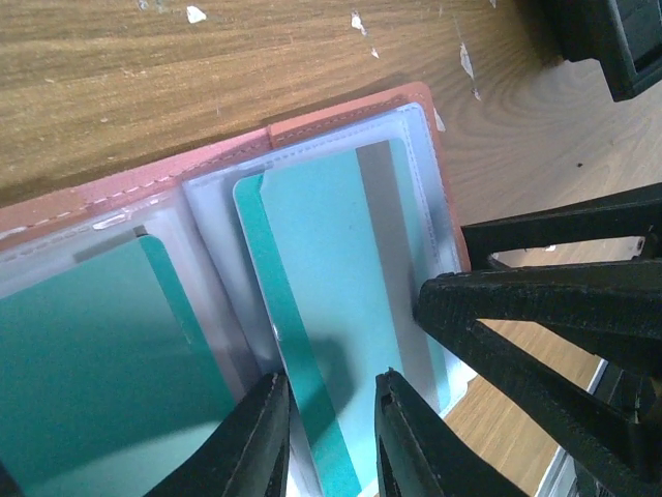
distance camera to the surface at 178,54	3.2 inches
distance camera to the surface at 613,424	3.8 inches
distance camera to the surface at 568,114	8.9 inches
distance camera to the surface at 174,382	3.0 inches
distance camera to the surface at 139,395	2.8 inches
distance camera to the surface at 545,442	8.8 inches
